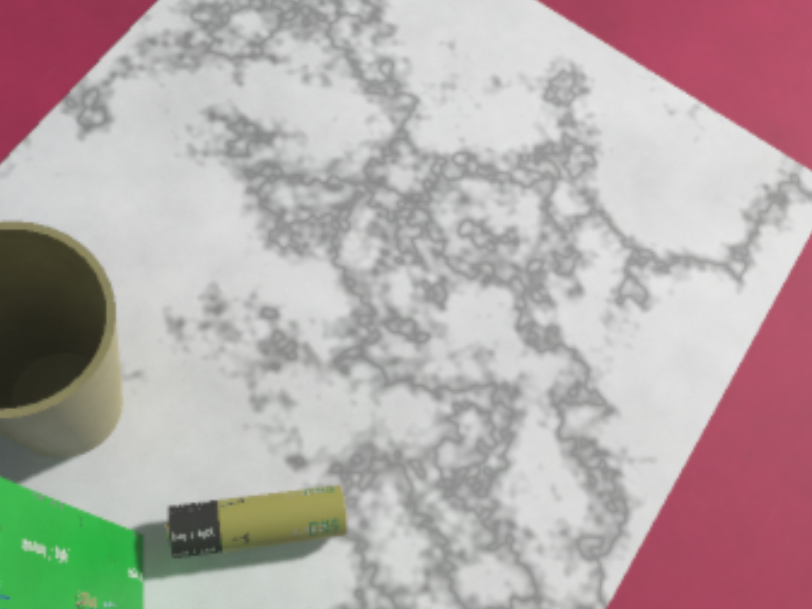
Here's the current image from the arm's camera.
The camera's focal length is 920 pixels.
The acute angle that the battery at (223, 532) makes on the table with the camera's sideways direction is 9°.
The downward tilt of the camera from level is 65°.
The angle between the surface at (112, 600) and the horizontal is 77°.
